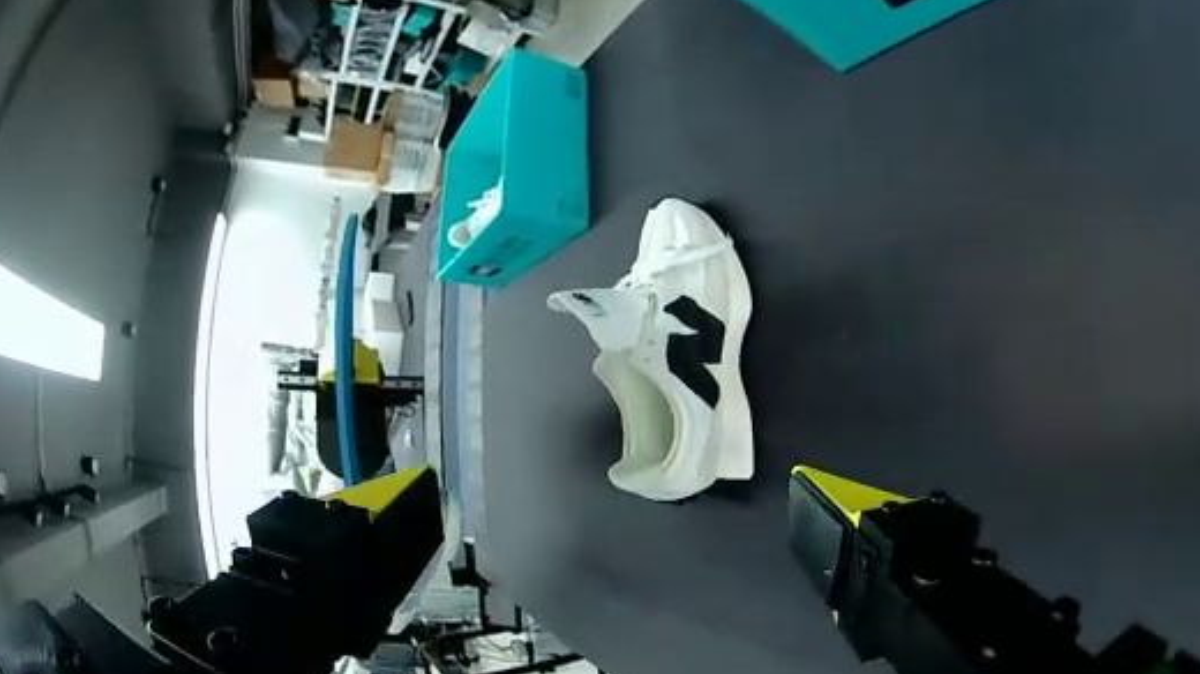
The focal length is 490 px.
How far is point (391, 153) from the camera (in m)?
2.642
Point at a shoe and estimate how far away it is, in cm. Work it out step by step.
Pixel: (668, 328)
Edges: (637, 261), (714, 481)
Span in pixels = √((714 - 637)² + (481 - 261)²) = 233 px
Real span ≈ 20.8 cm
Distance = focal length × real span / span in pixels = 490 × 20.8 / 233 = 43.7 cm
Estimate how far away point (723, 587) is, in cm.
41.4
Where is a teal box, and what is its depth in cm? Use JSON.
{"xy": [525, 135], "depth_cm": 66.6}
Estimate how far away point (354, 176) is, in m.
2.606
